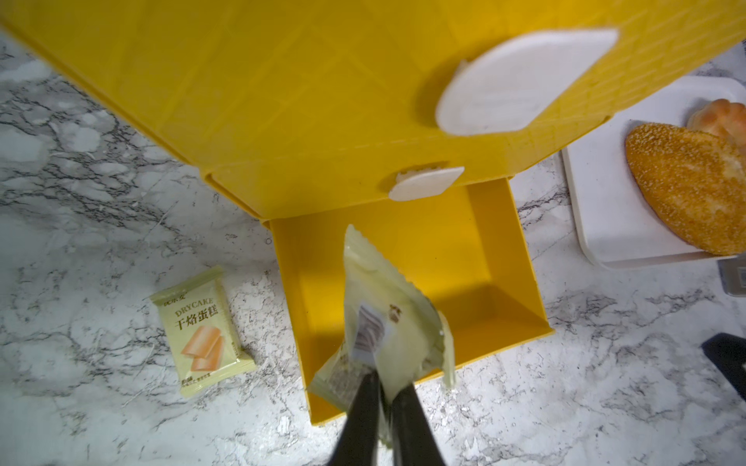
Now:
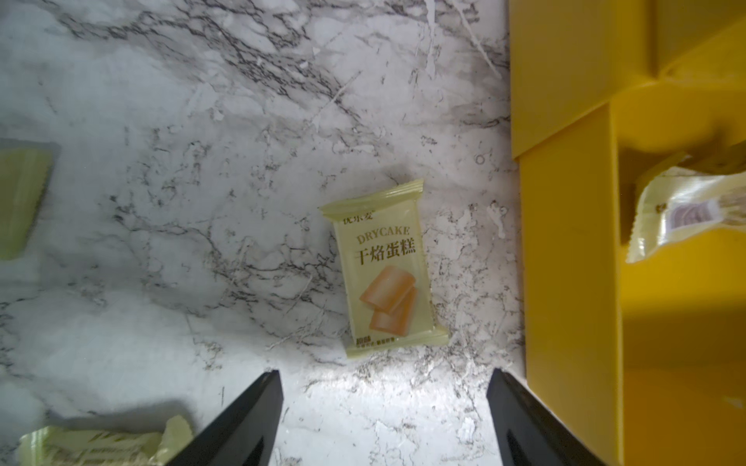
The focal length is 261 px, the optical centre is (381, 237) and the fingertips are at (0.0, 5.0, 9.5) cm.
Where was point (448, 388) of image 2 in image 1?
[266, 399]
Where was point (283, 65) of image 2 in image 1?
[119, 207]
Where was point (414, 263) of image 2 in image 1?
[218, 320]
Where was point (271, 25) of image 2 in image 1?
[108, 182]
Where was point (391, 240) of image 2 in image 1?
[201, 309]
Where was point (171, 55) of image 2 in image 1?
[30, 215]
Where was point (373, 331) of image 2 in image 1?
[194, 372]
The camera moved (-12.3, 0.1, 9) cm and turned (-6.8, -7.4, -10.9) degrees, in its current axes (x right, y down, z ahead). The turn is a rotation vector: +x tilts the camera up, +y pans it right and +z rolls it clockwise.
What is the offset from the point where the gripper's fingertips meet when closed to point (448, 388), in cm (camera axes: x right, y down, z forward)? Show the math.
In image 1: (266, 399)
Lens distortion: small
Without the rotation = (266, 399) rotated by (6.8, 7.4, 10.9) degrees = (287, 334)
Parallax in x = 287 − 448 = -161 px
Pixels from centre = 287 − 381 = -94 px
Depth = (focal length × move right − pixels from centre × move ahead) / parallax = (261 × (-12.3) − (-94) × 9) / (-161) = (-3210.3 − (-846)) / (-161) = -2364.3 / (-161) = 14.7 cm
Right of the camera ≈ 3.8 cm
Down from the camera ≈ 8.0 cm
Offset = (right, down, depth) − fingertips = (3.8, 8.0, 14.7) − (0.0, 5.0, 9.5) = (3.8, 3.0, 5.2) cm
Would the fingertips close on that exact spot? no
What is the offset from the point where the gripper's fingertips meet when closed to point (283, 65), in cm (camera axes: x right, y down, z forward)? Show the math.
In image 1: (119, 207)
Lens distortion: small
Without the rotation = (119, 207) rotated by (6.8, 7.4, 10.9) degrees = (185, 138)
Parallax in x = 185 − 283 = -98 px
Pixels from centre = 185 − 381 = -196 px
Depth = (focal length × move right − pixels from centre × move ahead) / parallax = (261 × (-12.3) − (-196) × 9) / (-98) = (-3210.3 − (-1764)) / (-98) = -1446.3 / (-98) = 14.8 cm
Right of the camera ≈ -5.6 cm
Down from the camera ≈ -9.1 cm
Offset = (right, down, depth) − fingertips = (-5.6, -9.1, 14.8) − (0.0, 5.0, 9.5) = (-5.6, -14.1, 5.3) cm
Would the fingertips close on that exact spot? no
